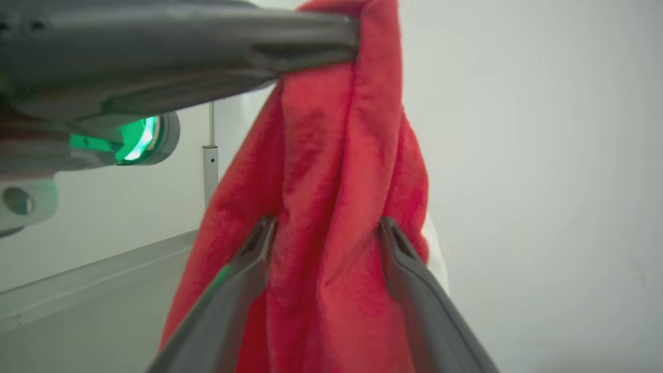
Estimate the camera's range to pixel (392, 93). I need it in centimetres. Round it. 9
Estimate the camera's range to pixel (493, 135). I need it in centimetres. Round it. 46
Estimate the camera's range to pixel (446, 22). I need it in centimetres. Round it. 46
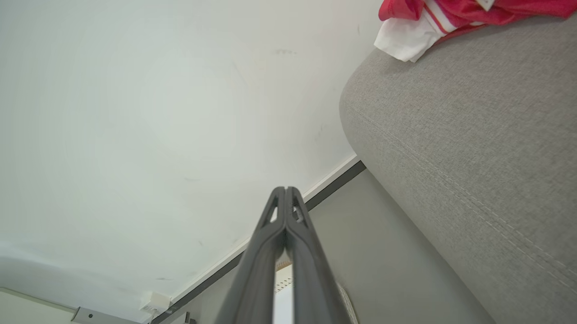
Estimate the camera's range to pixel (201, 167). I need it in centimetres. Round it. 63
Estimate the camera's range to pixel (444, 156). I need it in centimetres. Round it. 20
Estimate the camera's range to pixel (384, 218). I need it in centimetres. Round it. 58
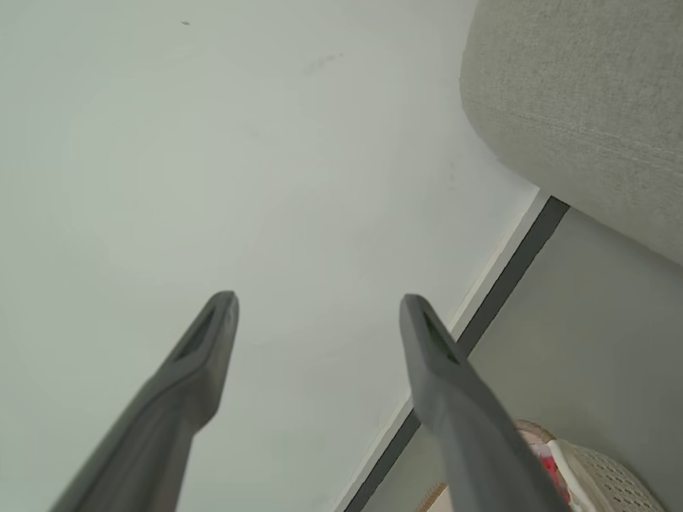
Estimate the camera's range to pixel (240, 443). I need it in centimetres. Round it. 77
Estimate the camera's range to pixel (262, 347). I need it in centimetres. Round it. 68
Estimate the camera's range to pixel (48, 63). I need it in centimetres. Round it. 46
